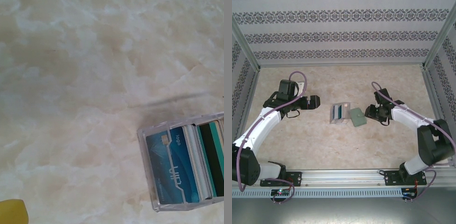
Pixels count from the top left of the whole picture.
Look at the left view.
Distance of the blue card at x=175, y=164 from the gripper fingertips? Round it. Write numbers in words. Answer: sixteen centimetres
